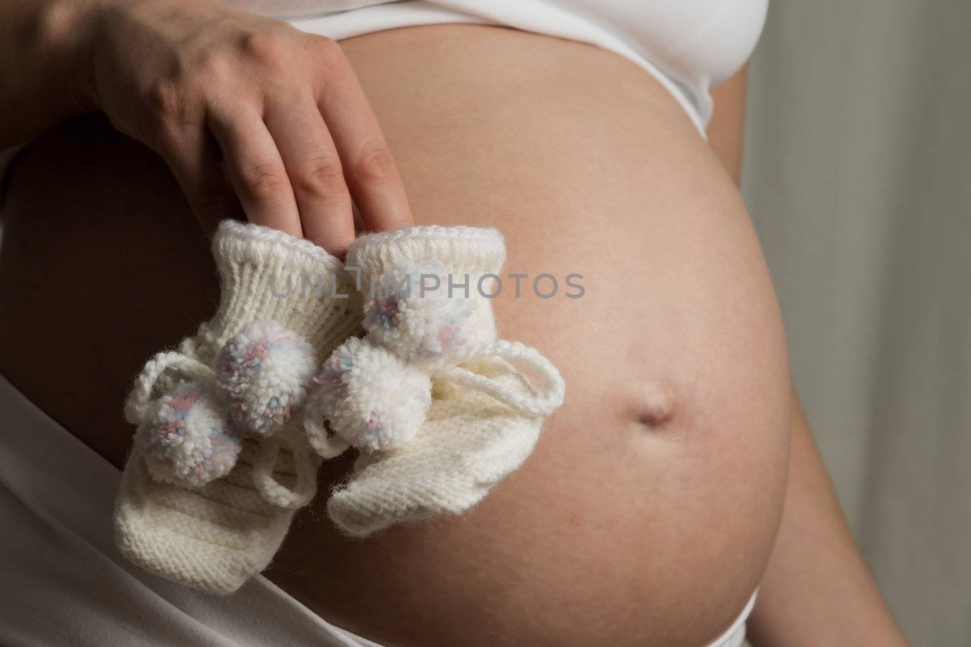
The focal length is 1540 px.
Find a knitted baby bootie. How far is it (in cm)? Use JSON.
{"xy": [232, 413], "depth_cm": 51.3}
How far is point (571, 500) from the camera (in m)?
0.60
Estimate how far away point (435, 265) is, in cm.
51.3
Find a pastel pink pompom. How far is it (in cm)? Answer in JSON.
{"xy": [372, 396], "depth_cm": 49.9}
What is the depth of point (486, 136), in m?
0.63
